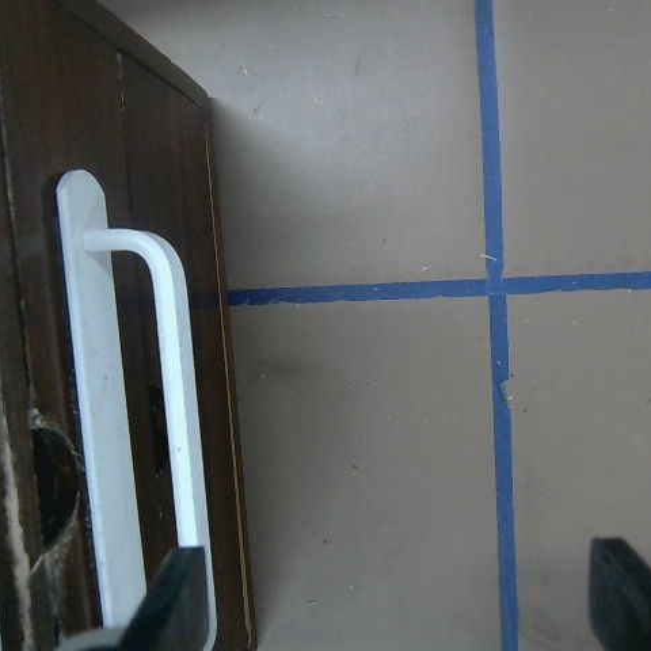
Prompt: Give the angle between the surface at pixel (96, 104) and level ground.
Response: 89°

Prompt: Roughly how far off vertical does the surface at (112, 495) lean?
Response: 5°

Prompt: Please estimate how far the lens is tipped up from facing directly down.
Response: 11°

